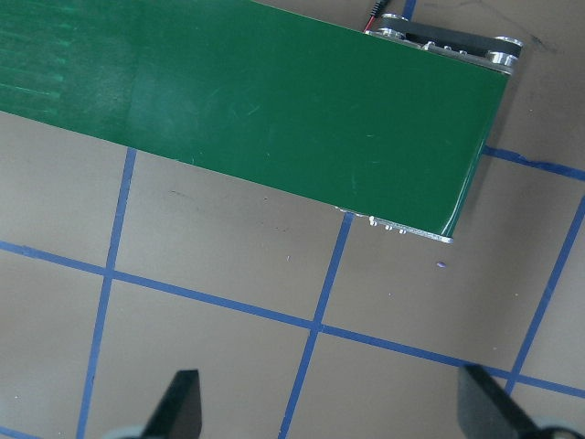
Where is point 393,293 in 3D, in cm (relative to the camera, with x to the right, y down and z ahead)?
(11.0, 8.4, 47.7)

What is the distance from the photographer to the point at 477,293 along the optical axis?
18.64 inches

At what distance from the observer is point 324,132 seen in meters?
0.377

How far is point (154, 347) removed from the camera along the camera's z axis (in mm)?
501

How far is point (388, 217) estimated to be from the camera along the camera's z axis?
0.387m

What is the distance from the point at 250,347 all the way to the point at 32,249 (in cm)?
27.5

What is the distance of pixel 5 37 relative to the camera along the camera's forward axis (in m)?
0.369

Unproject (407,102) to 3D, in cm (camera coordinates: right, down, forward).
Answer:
(9.7, -10.2, 37.0)

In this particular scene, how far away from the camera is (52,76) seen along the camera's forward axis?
0.375m

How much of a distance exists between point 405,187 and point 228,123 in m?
0.169

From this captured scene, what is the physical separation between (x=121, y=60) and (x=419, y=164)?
0.917ft

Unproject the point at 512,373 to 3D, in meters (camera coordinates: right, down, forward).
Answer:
(0.252, 0.180, 0.491)

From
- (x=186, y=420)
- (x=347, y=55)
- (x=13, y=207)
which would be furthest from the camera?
(x=13, y=207)

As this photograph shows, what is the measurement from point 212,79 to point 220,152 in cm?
6.4

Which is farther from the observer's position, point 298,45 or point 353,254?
point 353,254

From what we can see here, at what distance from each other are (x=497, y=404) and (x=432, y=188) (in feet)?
0.934

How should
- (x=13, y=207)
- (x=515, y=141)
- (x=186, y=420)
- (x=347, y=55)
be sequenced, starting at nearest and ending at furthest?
(x=186, y=420) → (x=347, y=55) → (x=515, y=141) → (x=13, y=207)

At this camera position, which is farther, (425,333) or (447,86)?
(425,333)

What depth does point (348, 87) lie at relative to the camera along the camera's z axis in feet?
1.213

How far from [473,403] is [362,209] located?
262 millimetres

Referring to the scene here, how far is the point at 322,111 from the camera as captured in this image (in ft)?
1.226

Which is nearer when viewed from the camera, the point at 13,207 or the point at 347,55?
the point at 347,55

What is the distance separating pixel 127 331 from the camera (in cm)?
49.8
